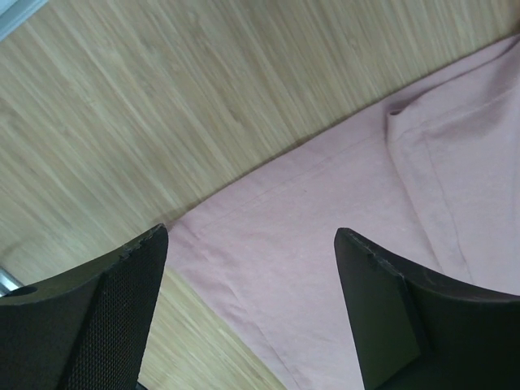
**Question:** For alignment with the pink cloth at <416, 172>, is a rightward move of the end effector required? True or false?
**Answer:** True.

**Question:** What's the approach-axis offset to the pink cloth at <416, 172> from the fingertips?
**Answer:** Measured along the approach axis, the fingertips are short of the pink cloth at <416, 172> by 7.9 cm.

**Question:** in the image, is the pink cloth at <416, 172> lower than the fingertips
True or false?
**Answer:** False.

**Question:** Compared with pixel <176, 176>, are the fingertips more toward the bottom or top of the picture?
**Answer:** The fingertips are nearer the bottom of the picture than pixel <176, 176>.

